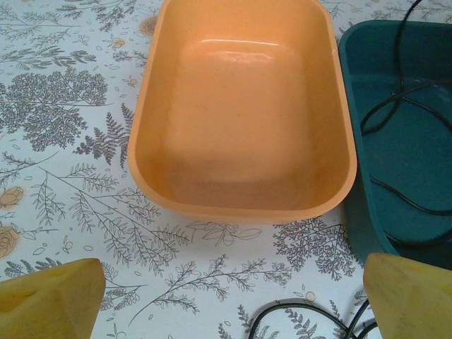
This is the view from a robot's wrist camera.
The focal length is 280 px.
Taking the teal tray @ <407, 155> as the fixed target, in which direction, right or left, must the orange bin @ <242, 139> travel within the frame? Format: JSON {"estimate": "right"}
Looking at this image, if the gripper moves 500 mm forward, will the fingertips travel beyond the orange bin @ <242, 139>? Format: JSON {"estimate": true}
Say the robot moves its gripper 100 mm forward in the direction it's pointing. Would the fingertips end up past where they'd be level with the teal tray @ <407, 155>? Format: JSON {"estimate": false}
